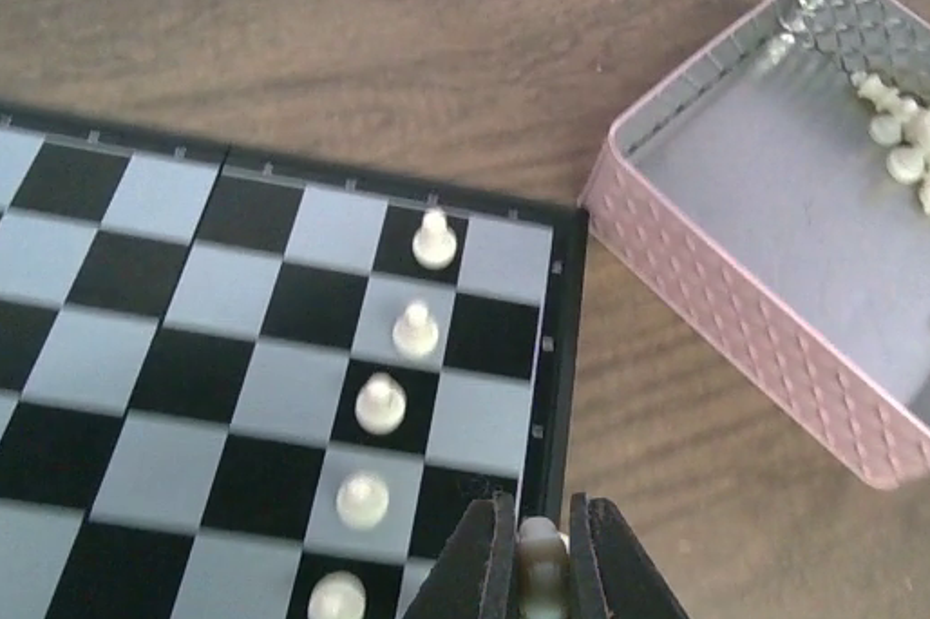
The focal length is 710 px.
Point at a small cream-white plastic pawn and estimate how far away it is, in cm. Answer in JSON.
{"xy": [435, 241], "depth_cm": 26.1}
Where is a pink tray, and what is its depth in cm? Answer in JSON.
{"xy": [740, 189], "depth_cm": 32.2}
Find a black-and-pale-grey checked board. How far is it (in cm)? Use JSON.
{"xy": [178, 304], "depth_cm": 24.1}
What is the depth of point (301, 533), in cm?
21.7
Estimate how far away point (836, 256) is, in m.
0.315
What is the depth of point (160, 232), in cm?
25.2
